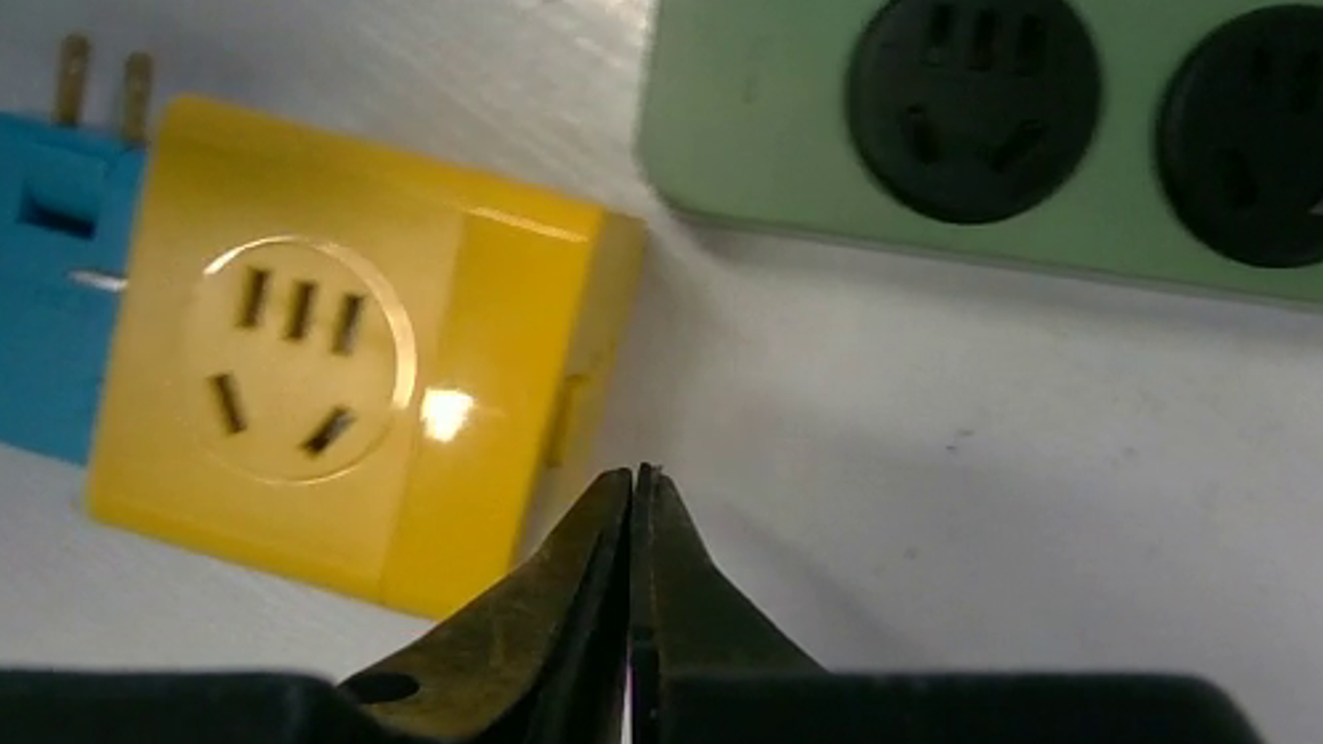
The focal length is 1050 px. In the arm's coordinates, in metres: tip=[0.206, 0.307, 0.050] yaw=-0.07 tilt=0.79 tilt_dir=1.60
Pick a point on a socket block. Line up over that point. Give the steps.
Socket block: pixel (1289, 142)
Spot straight below the gripper: (666, 451)
Gap right in the image: about 0.093 m
Gap up in the image: about 0.050 m
Image right, in the arm's axes = (cos(yaw), sin(yaw)) = (cos(-0.07), sin(-0.07)) = (0.998, -0.070)
Image up, in the arm's axes = (-sin(yaw), cos(yaw)) = (0.070, 0.998)
Move = gap right * image right + gap up * image up = 0.093 * (0.998, -0.070) + 0.050 * (0.070, 0.998) = (0.096, 0.043) m
Goal = tip + move = (0.206, 0.307) + (0.096, 0.043) = (0.302, 0.350) m
Length of the move = sqrt(0.096^2 + 0.043^2) = 0.105 m
Already lined up (within 0.02 m)? 0.105 >= 0.02, so no
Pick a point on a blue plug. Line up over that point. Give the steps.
Blue plug: pixel (6, 221)
Spot straight below the gripper: (666, 451)
Gap right in the image: about -0.112 m
Gap up in the image: about 0.041 m
Image right, in the arm's axes = (cos(yaw), sin(yaw)) = (cos(-0.07), sin(-0.07)) = (0.998, -0.070)
Image up, in the arm's axes = (-sin(yaw), cos(yaw)) = (0.070, 0.998)
Move = gap right * image right + gap up * image up = -0.112 * (0.998, -0.070) + 0.041 * (0.070, 0.998) = (-0.109, 0.049) m
Goal = tip + move = (0.206, 0.307) + (-0.109, 0.049) = (0.097, 0.356) m
Length of the move = sqrt((-0.109)^2 + 0.049^2) = 0.120 m
Already lined up (within 0.02 m)? 0.120 >= 0.02, so no
